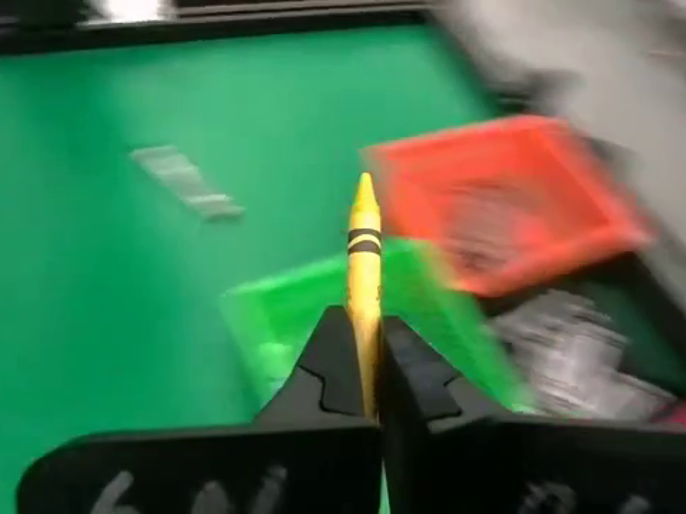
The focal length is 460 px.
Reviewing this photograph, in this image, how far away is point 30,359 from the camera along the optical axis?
24.3cm

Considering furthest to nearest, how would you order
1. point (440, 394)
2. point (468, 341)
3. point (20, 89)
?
point (20, 89)
point (468, 341)
point (440, 394)

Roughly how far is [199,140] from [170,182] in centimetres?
4.5

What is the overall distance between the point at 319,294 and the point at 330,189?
0.105 m

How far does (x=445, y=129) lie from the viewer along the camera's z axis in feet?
1.355

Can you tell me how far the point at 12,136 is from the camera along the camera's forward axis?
31.3 centimetres

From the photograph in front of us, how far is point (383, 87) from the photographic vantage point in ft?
1.396

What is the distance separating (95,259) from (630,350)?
0.367 metres

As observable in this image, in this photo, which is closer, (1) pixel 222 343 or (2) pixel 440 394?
(2) pixel 440 394

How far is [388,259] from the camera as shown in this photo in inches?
11.34

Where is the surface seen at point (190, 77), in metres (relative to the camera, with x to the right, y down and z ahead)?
(-0.127, -0.149, 0.380)

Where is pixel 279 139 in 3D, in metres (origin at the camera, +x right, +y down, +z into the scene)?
(-0.051, -0.093, 0.365)

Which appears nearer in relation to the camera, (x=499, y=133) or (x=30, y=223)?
(x=30, y=223)

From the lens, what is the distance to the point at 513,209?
0.381 metres

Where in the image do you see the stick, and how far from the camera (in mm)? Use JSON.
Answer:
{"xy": [362, 296], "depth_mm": 104}

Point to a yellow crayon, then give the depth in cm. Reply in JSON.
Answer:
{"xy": [362, 236], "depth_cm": 11.3}

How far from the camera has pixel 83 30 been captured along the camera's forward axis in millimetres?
364

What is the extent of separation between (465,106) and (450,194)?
0.376ft

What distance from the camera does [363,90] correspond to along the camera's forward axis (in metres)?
0.419
